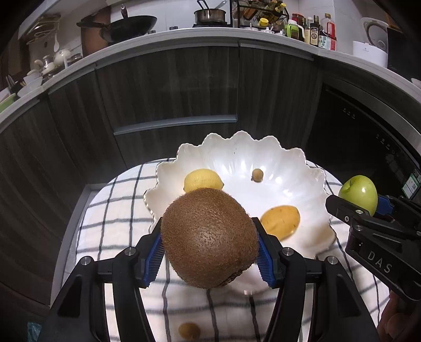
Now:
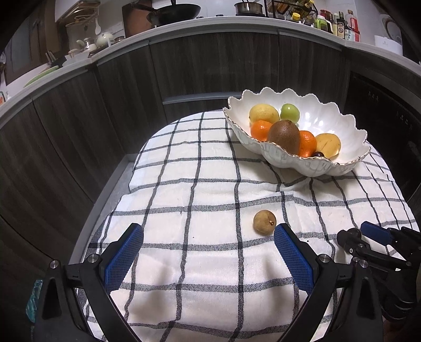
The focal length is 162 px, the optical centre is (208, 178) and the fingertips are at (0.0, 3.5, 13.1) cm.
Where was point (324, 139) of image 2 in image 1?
[274, 219]
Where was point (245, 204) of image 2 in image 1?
[172, 312]
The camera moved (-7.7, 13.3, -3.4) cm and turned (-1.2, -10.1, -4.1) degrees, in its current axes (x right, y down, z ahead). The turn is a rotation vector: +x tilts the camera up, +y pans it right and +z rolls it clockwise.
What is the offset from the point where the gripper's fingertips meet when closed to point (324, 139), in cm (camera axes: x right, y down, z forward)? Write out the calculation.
Same point in image 1: (274, 219)
Lens distortion: too large to triangulate
Estimated depth ≈ 22.2 cm
Right of the camera ≈ 20.1 cm
Down from the camera ≈ -6.8 cm
From the fingertips = (right, down, depth) − fingertips = (20.1, -6.8, 22.2) − (0.0, 3.5, 13.1) = (20.1, -10.3, 9.1) cm
Would closing now pinch that exact spot? no
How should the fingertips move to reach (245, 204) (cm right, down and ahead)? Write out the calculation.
Same point in image 1: (172, 312)
Lens distortion: too large to triangulate
Estimated depth ≈ 19.8 cm
Right of the camera ≈ 4.7 cm
Down from the camera ≈ 3.2 cm
From the fingertips = (right, down, depth) − fingertips = (4.7, 3.2, 19.8) − (0.0, 3.5, 13.1) = (4.7, -0.3, 6.7) cm
Would closing now pinch that exact spot? no
